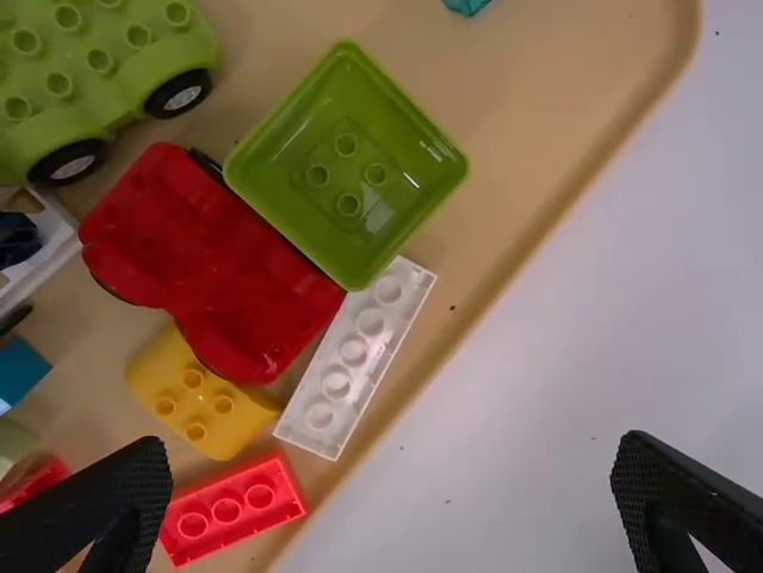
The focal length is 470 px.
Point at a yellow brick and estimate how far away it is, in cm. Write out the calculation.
Location: (197, 399)
Edge pixels: (142, 348), (255, 440)
Size in the image = sqrt((255 - 142)^2 + (440 - 348)^2) = 146 px
Physical size: about 6.3 cm
Distance from the camera = focal length * physical size / size in the image = 470 * 6.3 / 146 = 20.3 cm
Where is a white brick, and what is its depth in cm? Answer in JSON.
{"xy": [354, 358], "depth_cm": 20.6}
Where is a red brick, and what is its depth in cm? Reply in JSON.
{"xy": [234, 509], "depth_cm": 21.2}
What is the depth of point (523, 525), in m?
0.250
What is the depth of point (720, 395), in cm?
25.3
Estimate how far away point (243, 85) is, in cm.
19.4
